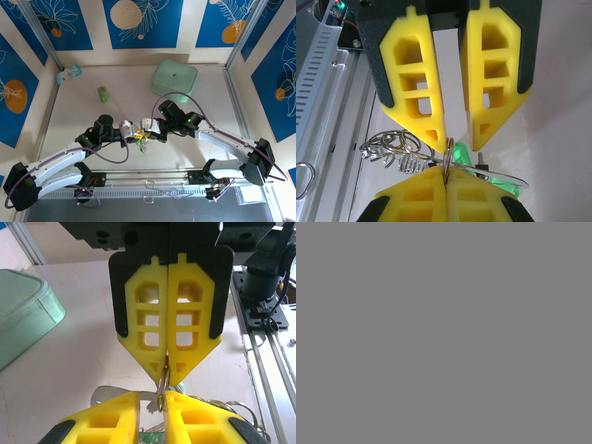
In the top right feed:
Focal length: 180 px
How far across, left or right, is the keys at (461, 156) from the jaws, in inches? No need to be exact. Right 1 in
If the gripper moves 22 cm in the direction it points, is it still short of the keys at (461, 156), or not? No
